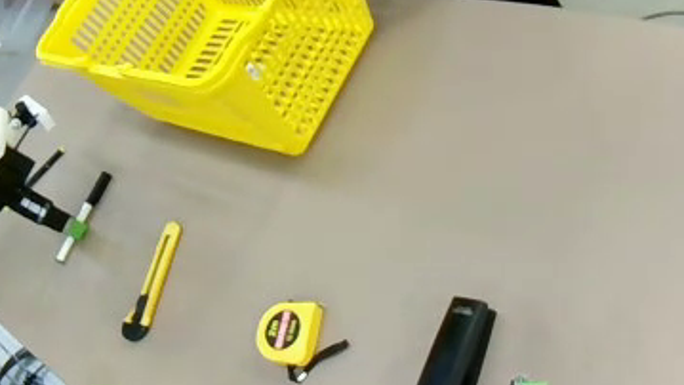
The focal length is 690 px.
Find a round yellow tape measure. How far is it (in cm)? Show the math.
Pixel: (290, 328)
Edge pixels: (274, 305), (315, 362)
Span in the image = sqrt((315 - 274)^2 + (362 - 305)^2) = 70 px
Actual span ≈ 6.8 cm
Depth = focal length * actual span / span in the image = 690 * 6.8 / 70 = 67.0 cm
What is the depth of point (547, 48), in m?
0.669
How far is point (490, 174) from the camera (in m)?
0.633
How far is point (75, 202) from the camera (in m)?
0.928
